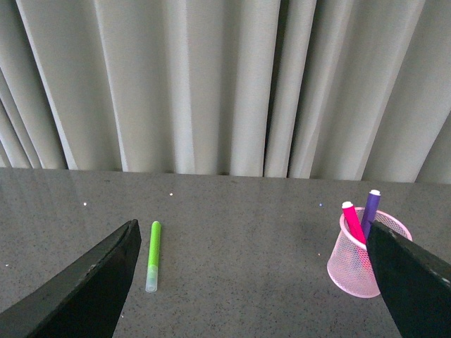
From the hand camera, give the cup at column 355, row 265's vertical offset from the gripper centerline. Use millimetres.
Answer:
225 millimetres down
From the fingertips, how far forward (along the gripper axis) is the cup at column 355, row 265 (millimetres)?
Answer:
~185 millimetres
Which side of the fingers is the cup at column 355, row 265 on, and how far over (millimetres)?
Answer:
166 millimetres to the right
